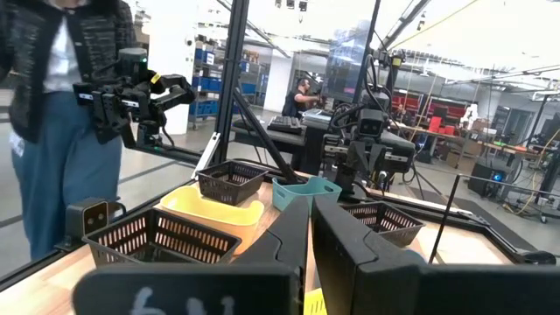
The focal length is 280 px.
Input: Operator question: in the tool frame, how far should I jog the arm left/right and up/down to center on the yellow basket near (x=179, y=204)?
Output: Left: 198 millimetres / down: 197 millimetres
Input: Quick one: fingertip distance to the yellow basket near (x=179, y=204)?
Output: About 447 millimetres
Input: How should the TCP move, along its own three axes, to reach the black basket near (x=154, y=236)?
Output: Left: 207 millimetres / down: 204 millimetres / forward: 262 millimetres
